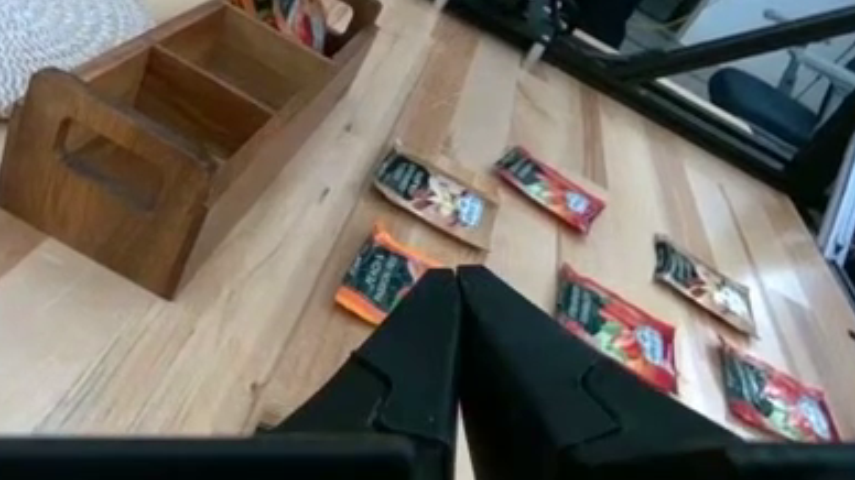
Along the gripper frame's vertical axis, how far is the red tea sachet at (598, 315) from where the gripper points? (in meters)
Down 0.150 meters.
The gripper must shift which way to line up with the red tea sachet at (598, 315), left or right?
Right.
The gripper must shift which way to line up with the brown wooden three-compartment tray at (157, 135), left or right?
Left.
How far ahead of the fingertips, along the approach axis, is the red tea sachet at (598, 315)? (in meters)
0.248 meters.
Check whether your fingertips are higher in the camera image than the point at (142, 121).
No.
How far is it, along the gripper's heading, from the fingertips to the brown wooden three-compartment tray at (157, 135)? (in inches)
5.3 inches.
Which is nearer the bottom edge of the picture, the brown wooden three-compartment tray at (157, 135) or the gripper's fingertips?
The gripper's fingertips.
